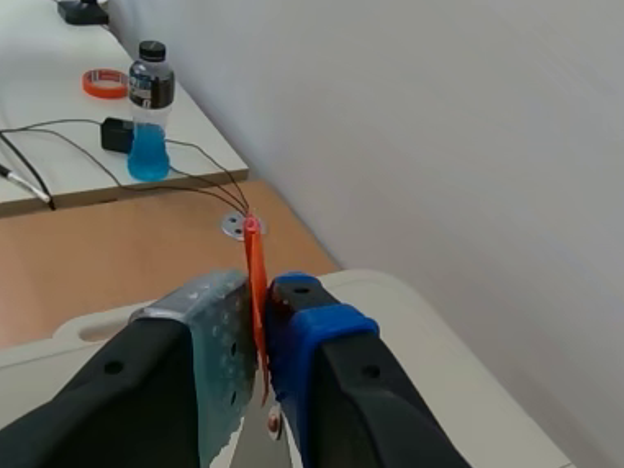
How far from the spot at pixel column 118, row 151 is the spot at pixel column 89, row 85? Measure in cm.

approx. 23.2 cm

Depth of the spot at pixel column 190, row 225 from the viewer? Measure in cm.

approx. 101.0 cm

which one is more distant the spot at pixel column 585, row 218 or the spot at pixel column 405, row 89

the spot at pixel column 405, row 89

Along the viewing direction, how far away is the spot at pixel column 89, row 85? Measure in cm.

approx. 126.1 cm

what is distance of the spot at pixel column 118, row 151 to the camera
Measure in cm.

approx. 110.9 cm

distance from camera to the spot at pixel column 400, row 166? Measure in cm.

approx. 85.8 cm

Please report the distance between the lens and the spot at pixel column 307, row 352. Measure in cm.

approx. 10.0 cm

